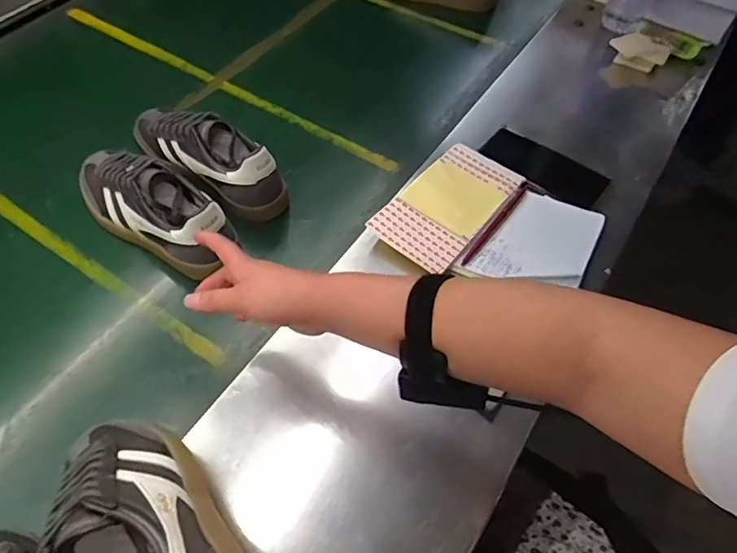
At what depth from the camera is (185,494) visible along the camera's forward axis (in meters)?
0.379

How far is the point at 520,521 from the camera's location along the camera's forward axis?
0.522 metres

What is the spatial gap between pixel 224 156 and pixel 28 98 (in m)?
0.484

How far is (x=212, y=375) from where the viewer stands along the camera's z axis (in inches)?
23.79

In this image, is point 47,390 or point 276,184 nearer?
point 47,390

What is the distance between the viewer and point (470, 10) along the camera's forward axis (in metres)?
0.924

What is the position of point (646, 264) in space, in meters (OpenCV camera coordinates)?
(0.647, -0.027, 1.211)

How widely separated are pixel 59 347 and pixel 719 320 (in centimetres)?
129.3

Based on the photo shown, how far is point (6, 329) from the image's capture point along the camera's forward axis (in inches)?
24.28

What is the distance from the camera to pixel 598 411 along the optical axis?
315 millimetres

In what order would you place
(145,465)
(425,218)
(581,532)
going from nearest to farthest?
(145,465), (581,532), (425,218)

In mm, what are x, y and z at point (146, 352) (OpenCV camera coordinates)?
(-247, 85, 580)

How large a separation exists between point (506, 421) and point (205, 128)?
470 mm

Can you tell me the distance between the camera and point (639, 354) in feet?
0.987

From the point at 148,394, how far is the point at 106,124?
1.939ft

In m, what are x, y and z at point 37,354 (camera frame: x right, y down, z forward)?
(-0.393, 0.092, 0.616)

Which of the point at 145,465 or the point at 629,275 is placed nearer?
the point at 145,465

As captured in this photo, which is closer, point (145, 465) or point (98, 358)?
point (145, 465)

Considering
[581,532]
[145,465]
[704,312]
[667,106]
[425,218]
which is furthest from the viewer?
[704,312]

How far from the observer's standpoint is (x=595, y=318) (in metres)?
0.313

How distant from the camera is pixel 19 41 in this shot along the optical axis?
859 mm

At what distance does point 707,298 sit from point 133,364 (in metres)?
1.168

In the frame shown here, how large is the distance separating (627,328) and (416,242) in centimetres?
30.8
